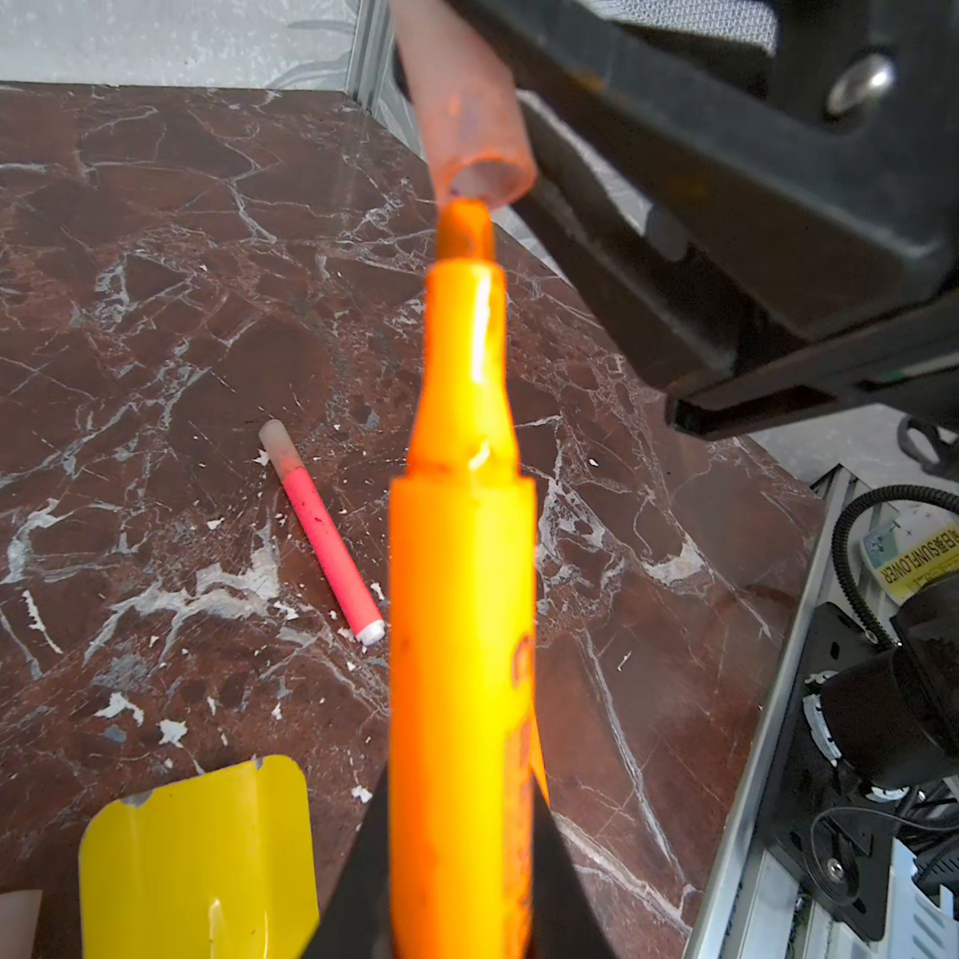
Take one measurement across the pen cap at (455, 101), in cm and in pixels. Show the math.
Physical size ≈ 1.5 cm
Edge pixels: (414, 112), (515, 86)
Size in the image = √((515 − 414)² + (112 − 86)²) = 104 px
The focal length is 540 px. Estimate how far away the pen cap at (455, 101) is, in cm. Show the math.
Depth = focal length × physical size / size in the image = 540 × 1.5 / 104 = 7.8 cm
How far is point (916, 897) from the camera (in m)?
0.30
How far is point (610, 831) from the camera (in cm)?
26.1
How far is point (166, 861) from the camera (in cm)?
18.2
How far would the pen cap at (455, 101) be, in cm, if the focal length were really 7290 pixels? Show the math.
Depth = focal length × physical size / size in the image = 7290 × 1.5 / 104 = 105.1 cm
